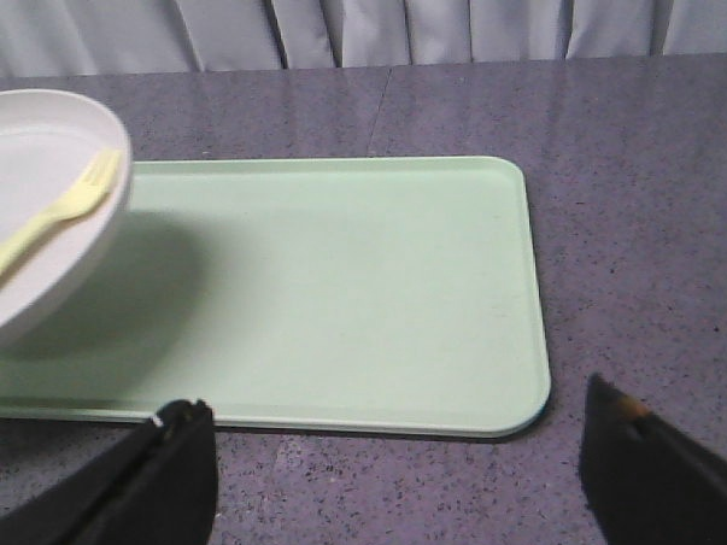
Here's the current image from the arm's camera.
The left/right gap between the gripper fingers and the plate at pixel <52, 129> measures 22.3 centimeters to the left.
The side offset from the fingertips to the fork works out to 17.7 centimeters to the left.
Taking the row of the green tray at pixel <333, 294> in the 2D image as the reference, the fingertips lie below it.
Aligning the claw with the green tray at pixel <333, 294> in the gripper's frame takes 3.6 centimeters to the left and 7.6 centimeters down.
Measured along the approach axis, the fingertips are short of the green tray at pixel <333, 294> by 25.7 centimeters.
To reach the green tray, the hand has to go left.
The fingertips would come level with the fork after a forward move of 24.9 centimeters.
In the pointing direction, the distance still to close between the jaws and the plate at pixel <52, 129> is 30.5 centimeters.
